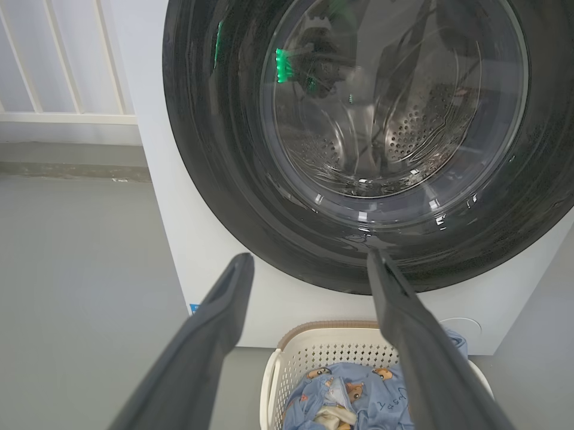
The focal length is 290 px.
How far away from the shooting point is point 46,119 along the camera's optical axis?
45.09 inches

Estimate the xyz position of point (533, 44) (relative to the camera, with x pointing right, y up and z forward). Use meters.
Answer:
(0.221, 0.154, 0.234)

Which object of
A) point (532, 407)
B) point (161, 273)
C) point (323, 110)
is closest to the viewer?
point (323, 110)

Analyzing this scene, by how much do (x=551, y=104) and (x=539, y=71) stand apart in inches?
1.42

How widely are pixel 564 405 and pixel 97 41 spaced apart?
1505 millimetres

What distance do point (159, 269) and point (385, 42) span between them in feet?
2.294

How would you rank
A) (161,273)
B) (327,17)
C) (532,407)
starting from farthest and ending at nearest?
(161,273)
(532,407)
(327,17)

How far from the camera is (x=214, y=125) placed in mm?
314

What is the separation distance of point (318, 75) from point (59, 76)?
1152 mm

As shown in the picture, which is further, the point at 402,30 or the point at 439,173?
the point at 439,173

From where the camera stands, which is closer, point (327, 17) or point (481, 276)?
point (327, 17)

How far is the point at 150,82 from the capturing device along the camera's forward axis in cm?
31.5

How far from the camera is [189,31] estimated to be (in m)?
0.255

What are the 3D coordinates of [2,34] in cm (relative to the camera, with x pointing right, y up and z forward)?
(-93.8, 59.4, 99.0)

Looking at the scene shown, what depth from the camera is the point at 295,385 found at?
46.7cm

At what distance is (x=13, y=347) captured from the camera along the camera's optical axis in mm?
591

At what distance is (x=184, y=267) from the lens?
452 mm

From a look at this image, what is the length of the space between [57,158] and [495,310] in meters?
1.433

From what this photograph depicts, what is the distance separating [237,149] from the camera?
333 millimetres

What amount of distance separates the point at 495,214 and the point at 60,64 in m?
1.330

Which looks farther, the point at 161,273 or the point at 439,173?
the point at 161,273

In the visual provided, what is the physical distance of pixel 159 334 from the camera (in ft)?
1.987

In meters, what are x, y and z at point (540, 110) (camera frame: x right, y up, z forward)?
(0.249, 0.104, 0.261)
